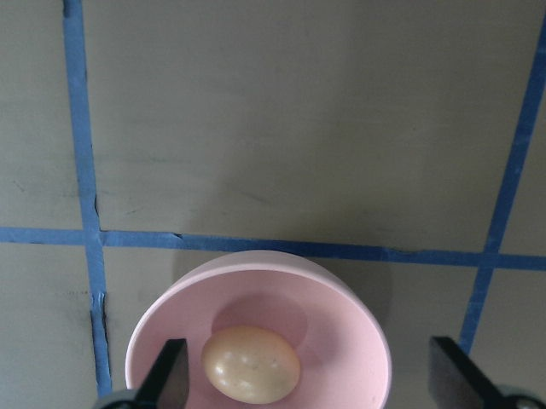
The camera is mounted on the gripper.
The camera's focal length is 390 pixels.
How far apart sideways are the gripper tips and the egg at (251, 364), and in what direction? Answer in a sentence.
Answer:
To line the gripper up with the egg at (251, 364), it needs to move 26 mm left.
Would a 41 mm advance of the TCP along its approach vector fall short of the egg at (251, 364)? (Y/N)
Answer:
Y.
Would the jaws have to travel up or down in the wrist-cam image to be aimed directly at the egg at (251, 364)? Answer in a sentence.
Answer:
As shown by the wrist cam, the gripper reaches the egg at (251, 364) in aim by moving down.
